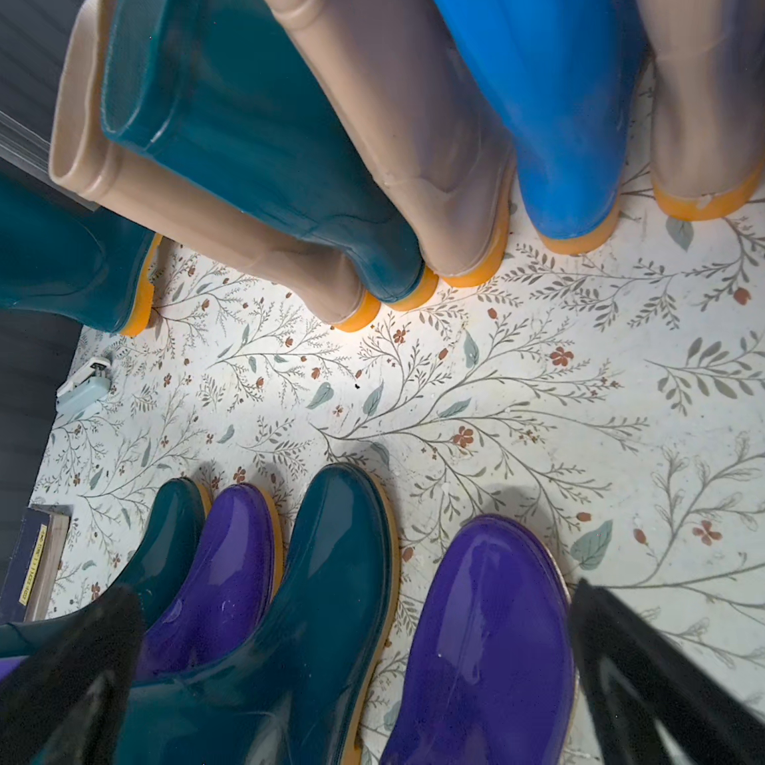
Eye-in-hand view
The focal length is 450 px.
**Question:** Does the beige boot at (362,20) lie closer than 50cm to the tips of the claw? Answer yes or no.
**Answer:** yes

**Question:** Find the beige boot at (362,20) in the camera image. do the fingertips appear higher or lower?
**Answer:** lower

